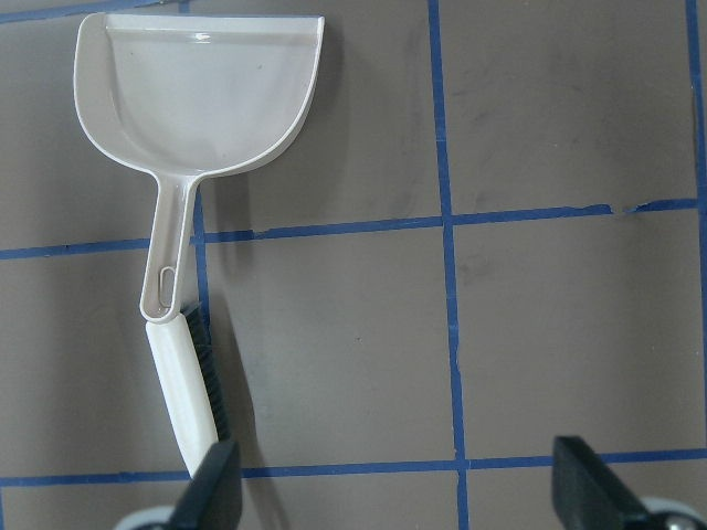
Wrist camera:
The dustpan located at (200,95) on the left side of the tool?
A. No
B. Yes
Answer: B.
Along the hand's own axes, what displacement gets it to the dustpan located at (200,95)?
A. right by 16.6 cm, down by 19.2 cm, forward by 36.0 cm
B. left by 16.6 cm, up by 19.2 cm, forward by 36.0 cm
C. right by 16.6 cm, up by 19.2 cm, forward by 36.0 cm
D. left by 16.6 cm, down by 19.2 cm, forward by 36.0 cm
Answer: B.
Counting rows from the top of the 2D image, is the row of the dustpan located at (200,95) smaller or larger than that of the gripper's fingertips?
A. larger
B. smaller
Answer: B.
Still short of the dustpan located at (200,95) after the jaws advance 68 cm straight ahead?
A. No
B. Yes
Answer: A.
